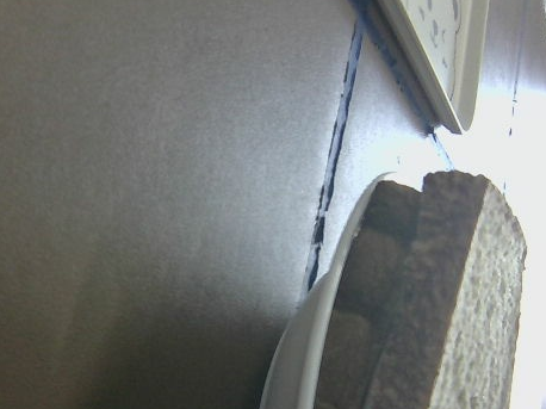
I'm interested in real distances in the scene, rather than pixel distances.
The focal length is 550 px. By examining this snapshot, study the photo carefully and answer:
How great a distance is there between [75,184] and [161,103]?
0.04 m

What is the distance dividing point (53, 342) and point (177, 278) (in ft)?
0.14

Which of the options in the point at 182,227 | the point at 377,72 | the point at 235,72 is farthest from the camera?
the point at 377,72

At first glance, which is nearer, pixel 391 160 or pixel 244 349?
pixel 244 349

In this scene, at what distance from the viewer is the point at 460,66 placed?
1.353ft

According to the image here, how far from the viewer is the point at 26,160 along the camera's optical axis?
0.385ft

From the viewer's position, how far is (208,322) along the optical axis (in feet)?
0.56

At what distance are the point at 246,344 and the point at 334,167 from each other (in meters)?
0.09

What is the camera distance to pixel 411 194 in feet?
0.56

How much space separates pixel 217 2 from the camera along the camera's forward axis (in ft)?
0.57

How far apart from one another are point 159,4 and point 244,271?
0.09 m

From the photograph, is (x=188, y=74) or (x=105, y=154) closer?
(x=105, y=154)

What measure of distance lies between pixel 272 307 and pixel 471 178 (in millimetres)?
82

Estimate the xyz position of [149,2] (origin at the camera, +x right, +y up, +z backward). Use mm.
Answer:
(-33, 53, -149)

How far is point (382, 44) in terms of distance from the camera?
0.953 ft

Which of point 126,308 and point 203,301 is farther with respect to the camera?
point 203,301

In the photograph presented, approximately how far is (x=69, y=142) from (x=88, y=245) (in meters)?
0.03

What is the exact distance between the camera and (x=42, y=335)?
12.0 cm

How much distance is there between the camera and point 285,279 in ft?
0.69

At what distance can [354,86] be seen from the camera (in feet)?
0.86

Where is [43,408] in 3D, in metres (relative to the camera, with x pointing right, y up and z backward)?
(-0.052, -0.046, -0.120)

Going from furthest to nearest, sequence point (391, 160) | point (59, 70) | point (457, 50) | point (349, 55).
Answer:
point (457, 50) → point (391, 160) → point (349, 55) → point (59, 70)

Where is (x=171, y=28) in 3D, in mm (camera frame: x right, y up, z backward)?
(-28, 49, -156)
